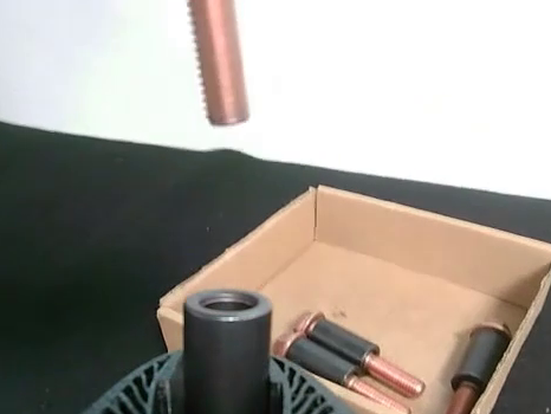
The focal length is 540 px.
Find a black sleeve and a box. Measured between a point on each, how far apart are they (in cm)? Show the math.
Black sleeve: pixel (228, 343), depth ≈ 11.5 cm
Box: pixel (433, 265), depth ≈ 33.2 cm
Gap in the image plane ≈ 12.4 cm
Depth gap = 33.2 - 11.5 = 21.7 cm
Straight-line distance = √(gap in the image plane² + depth gap²) = √(12.4² + 21.7²) = 25.0 cm
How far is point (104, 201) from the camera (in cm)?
50.7
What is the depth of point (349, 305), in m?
0.324
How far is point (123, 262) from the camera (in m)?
0.412
